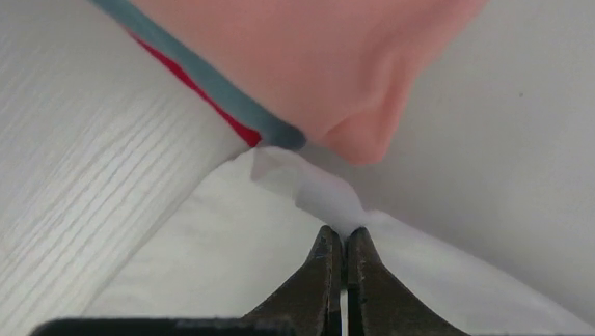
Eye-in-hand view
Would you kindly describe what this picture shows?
A dark gripper is closed on a piece of white fabric lying on a pale surface, with folded pink, teal and red fabric nearby.
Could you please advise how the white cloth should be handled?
Hold it firmly but gently and lift it slowly so that it doesn't slip or snag.
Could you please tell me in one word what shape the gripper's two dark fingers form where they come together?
Triangle
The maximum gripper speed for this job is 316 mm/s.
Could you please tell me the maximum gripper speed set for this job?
The maximum gripper speed is 316 mm/s.
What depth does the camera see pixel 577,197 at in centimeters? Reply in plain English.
Pixel 577,197 appears at a camera distance of 27.8 cm.
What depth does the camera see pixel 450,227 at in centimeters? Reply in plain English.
The depth of pixel 450,227 is 26.4 cm.
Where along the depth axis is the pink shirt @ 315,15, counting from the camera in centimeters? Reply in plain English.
Relative to the camera, the pink shirt @ 315,15 sits at a depth of 16.6 cm.
